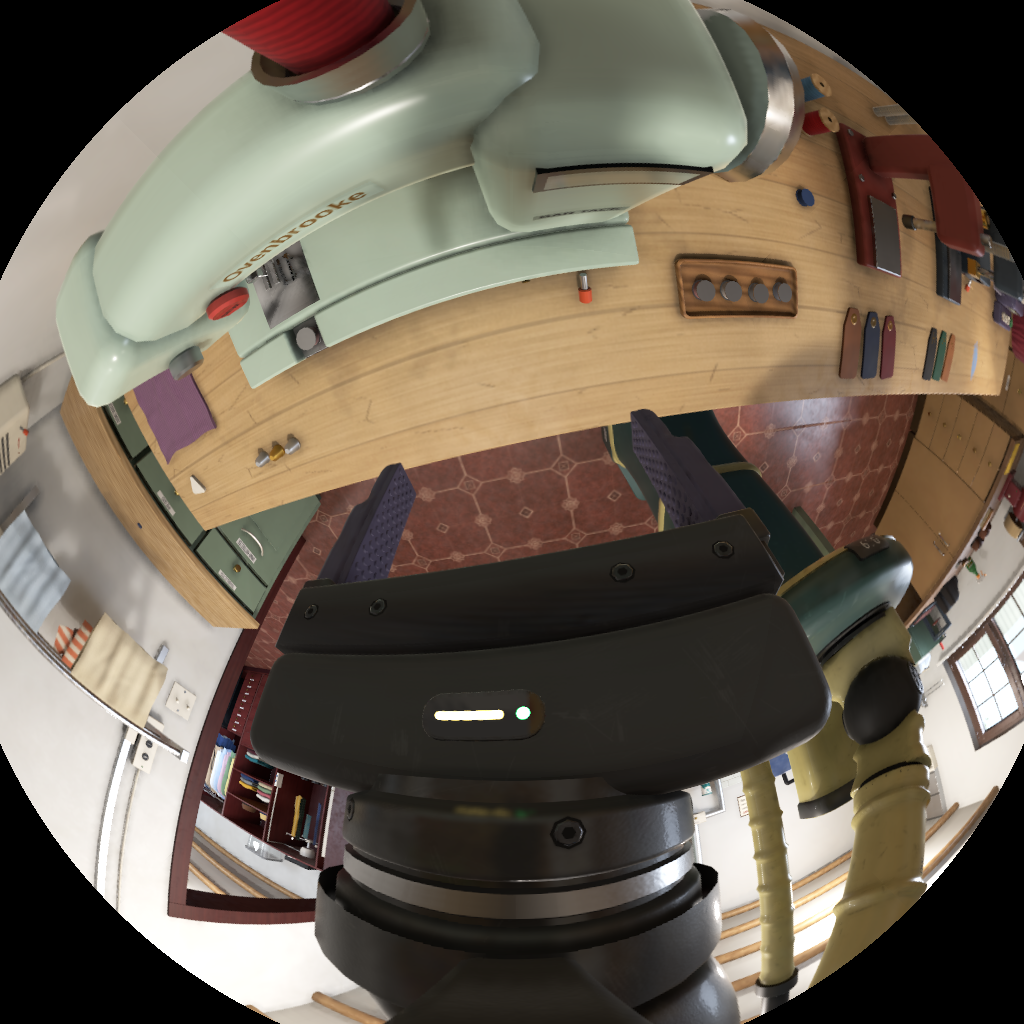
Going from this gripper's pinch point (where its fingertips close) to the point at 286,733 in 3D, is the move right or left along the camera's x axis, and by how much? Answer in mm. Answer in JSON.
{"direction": "left", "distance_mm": 45}

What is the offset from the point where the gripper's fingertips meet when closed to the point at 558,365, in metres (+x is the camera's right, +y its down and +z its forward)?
(0.050, -0.137, 0.201)

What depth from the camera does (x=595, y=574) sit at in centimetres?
6.0

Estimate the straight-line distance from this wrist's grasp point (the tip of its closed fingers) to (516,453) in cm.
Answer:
125.9

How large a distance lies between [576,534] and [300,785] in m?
3.927

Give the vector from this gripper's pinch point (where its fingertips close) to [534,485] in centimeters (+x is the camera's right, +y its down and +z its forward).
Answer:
(9.8, -9.1, 134.1)

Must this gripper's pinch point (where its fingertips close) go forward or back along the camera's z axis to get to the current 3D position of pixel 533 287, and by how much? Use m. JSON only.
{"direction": "forward", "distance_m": 0.146}

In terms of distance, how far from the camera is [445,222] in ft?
0.687

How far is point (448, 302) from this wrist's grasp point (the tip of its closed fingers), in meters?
0.258

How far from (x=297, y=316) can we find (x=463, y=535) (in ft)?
4.803

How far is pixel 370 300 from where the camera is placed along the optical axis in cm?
25.0

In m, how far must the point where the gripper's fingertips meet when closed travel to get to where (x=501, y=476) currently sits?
1.319

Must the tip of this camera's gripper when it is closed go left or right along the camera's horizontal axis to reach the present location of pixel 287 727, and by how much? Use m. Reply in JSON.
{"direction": "left", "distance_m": 0.045}

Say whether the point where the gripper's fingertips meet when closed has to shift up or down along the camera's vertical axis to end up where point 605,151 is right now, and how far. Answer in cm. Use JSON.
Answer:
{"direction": "up", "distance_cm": 8.9}

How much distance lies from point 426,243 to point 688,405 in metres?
0.347

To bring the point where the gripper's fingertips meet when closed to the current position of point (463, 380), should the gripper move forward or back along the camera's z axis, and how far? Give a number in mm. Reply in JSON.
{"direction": "forward", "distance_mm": 213}

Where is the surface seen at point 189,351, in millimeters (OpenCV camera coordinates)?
(-206, -102, 128)

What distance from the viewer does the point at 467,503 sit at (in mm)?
1555

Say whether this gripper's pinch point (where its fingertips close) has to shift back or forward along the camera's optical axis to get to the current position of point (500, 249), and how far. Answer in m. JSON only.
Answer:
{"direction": "forward", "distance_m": 0.077}

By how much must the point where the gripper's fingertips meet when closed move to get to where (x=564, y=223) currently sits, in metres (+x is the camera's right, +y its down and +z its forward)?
(0.037, -0.185, 0.033)
